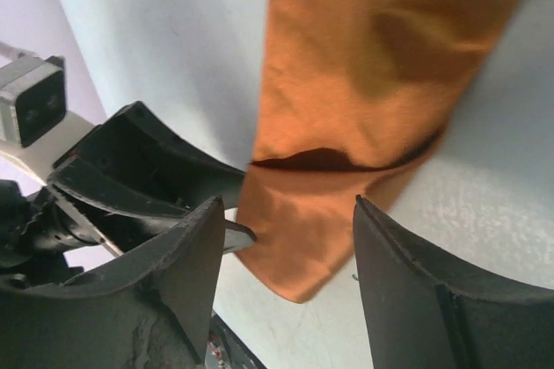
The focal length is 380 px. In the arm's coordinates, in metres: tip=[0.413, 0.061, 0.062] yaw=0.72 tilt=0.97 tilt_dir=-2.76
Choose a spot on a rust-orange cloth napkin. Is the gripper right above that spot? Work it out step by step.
Rust-orange cloth napkin: at (389, 15)
Spot straight below the gripper: (353, 169)
Error right in the picture ≈ 0.010 m
Error up in the picture ≈ 0.069 m
Picture right, in the arm's axes = (cos(yaw), sin(yaw)) = (cos(0.72), sin(0.72)) = (0.752, 0.659)
Picture up, in the arm's axes = (-sin(yaw), cos(yaw)) = (-0.659, 0.752)
Move = error right * picture right + error up * picture up = 0.010 * (0.752, 0.659) + 0.069 * (-0.659, 0.752) = (-0.038, 0.058) m
Goal = tip + move = (0.413, 0.061) + (-0.038, 0.058) = (0.375, 0.119) m
Distance to move = sqrt((-0.038)^2 + 0.058^2) = 0.069 m
Lined up (within 0.02 m)? 0.069 >= 0.02, so no
